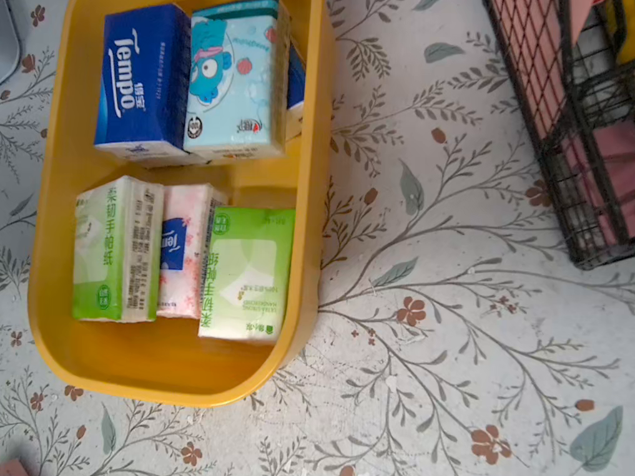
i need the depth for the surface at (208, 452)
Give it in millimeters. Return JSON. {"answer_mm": 259}
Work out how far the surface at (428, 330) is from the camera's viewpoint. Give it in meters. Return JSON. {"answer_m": 0.232}
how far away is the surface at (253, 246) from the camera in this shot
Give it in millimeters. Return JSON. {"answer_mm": 235}
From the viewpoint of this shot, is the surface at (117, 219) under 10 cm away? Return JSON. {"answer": false}
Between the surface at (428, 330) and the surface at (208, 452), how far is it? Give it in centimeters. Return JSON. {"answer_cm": 15.6}
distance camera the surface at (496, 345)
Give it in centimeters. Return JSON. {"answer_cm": 21.9}
